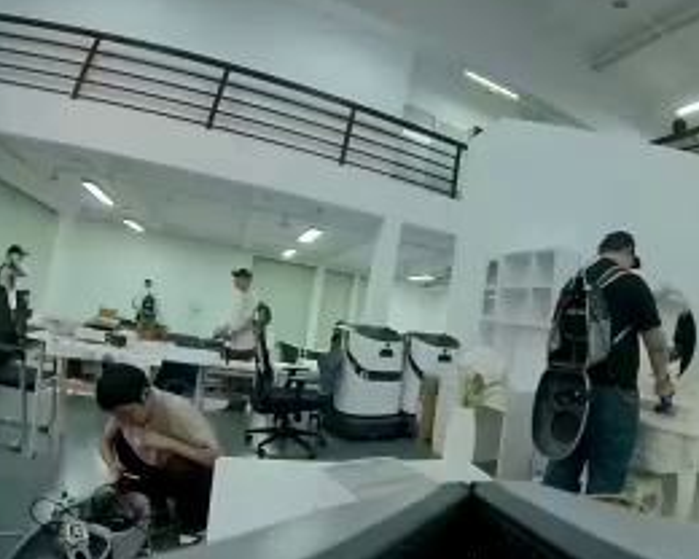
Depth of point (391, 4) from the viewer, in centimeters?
451.5cm

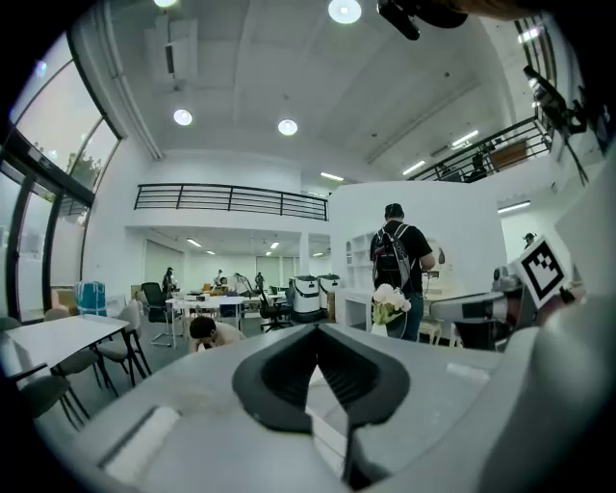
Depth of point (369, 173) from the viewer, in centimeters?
543.0cm

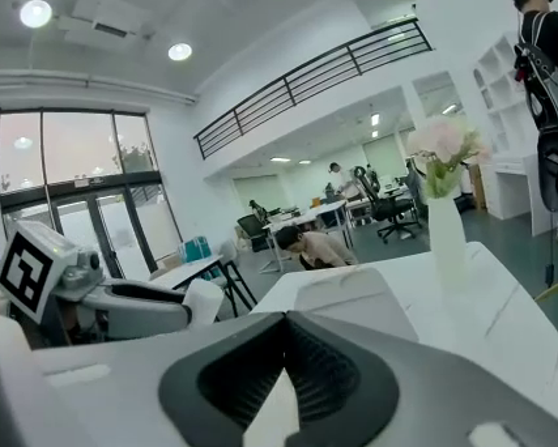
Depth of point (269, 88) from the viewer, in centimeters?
382.5cm

